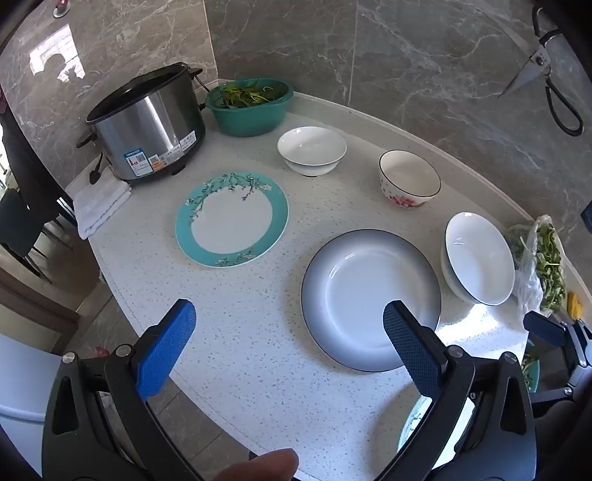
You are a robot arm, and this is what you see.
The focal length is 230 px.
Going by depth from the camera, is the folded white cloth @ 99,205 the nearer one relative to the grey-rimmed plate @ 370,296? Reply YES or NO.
NO

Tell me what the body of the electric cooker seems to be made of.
Brushed stainless steel

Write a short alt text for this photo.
Robot grippers reach over a speckled kitchen counter set with plates, bowls, leafy greens and an electric cooker.

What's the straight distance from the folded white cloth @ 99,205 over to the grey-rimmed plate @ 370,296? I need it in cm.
roughly 66.3 cm

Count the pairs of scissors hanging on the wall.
One pair

